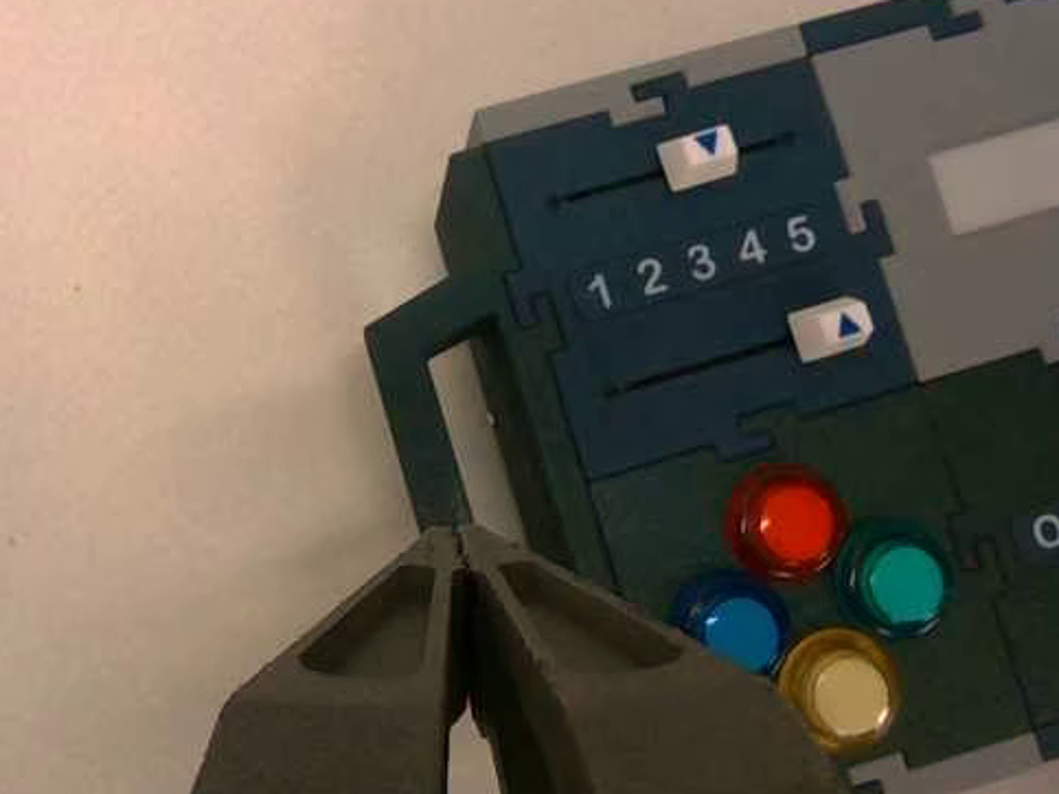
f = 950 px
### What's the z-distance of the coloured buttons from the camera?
9.9 inches

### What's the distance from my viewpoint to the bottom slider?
9.9 inches

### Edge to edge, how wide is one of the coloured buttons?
1.3 inches

